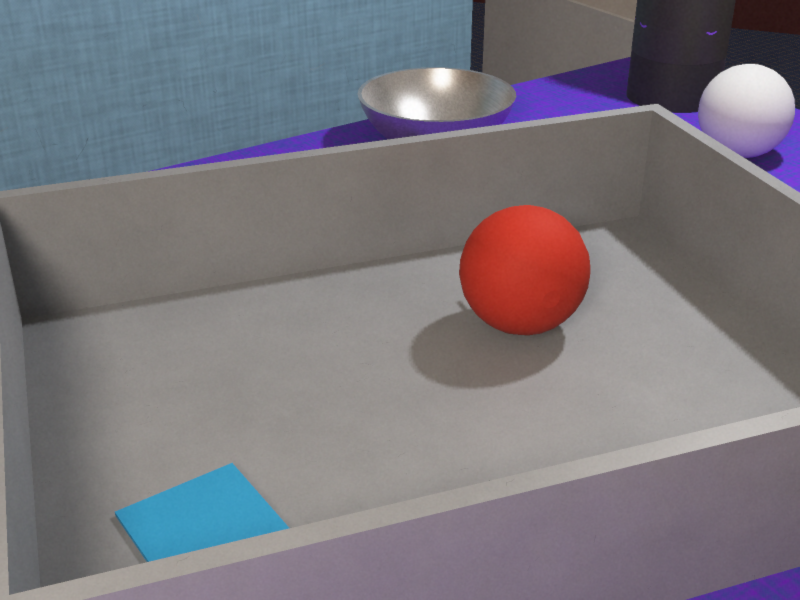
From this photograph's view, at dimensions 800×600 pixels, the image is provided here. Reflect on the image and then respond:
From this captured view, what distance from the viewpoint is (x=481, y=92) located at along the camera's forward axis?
31.79 inches

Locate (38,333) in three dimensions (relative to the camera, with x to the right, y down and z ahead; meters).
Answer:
(-0.192, 0.018, 0.554)

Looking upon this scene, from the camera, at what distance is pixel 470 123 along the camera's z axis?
0.726 metres

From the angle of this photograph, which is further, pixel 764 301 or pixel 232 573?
pixel 764 301

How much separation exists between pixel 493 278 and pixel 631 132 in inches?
7.20

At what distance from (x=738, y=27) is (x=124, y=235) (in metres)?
3.495

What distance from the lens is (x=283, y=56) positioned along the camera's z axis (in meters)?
1.084

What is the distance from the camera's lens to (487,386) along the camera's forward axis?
51.2cm

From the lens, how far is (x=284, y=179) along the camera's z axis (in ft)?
1.896

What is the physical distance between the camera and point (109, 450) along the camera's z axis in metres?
0.470

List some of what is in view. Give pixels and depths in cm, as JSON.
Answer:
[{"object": "bowl", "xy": [434, 101], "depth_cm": 82.0}, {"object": "ball", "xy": [747, 109], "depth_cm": 72.0}]

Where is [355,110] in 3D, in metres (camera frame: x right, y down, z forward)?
(-0.050, -0.212, 1.164)

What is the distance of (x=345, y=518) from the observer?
1.076ft

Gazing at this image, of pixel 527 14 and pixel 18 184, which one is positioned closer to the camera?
pixel 18 184

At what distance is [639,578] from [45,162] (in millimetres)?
779

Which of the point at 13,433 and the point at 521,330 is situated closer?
the point at 13,433

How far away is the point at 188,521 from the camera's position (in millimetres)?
427

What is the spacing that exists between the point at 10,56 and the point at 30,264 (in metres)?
0.453
